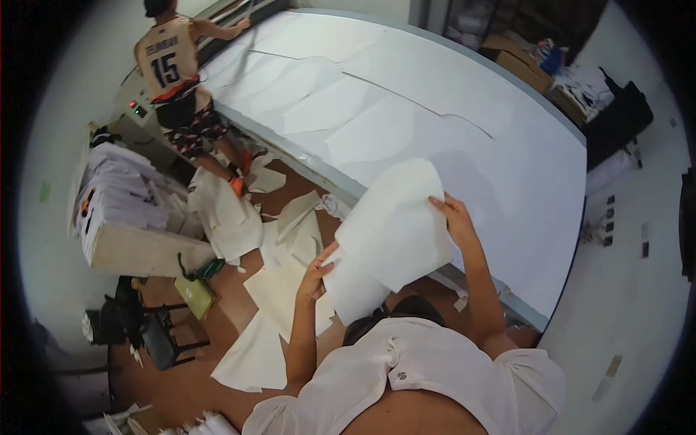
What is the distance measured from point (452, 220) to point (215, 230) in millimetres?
1593

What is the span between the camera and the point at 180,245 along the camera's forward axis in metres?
1.243

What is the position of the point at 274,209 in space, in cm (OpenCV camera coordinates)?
(-59.5, -10.9, 149.9)

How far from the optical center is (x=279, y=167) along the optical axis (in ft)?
5.047

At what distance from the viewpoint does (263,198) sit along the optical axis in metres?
1.514

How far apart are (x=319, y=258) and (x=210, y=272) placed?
1.454 metres

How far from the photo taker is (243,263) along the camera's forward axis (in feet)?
4.746

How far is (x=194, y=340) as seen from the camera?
142.6cm

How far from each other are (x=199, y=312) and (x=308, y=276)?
161.1 centimetres

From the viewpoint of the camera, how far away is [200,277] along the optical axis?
135.1 centimetres

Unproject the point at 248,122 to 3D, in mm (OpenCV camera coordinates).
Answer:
(-512, -477, 866)

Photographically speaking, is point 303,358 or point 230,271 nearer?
point 303,358

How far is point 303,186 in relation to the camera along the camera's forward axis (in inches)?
60.25

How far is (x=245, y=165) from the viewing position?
1.561 m

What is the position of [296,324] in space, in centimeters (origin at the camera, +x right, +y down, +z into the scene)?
(-13.6, 21.9, 44.5)

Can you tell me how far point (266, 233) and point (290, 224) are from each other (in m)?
0.215

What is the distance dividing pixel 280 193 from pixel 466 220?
1.380 m

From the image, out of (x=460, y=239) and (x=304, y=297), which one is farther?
(x=304, y=297)

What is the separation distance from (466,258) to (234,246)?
1.496 m

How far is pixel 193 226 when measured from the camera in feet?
4.558
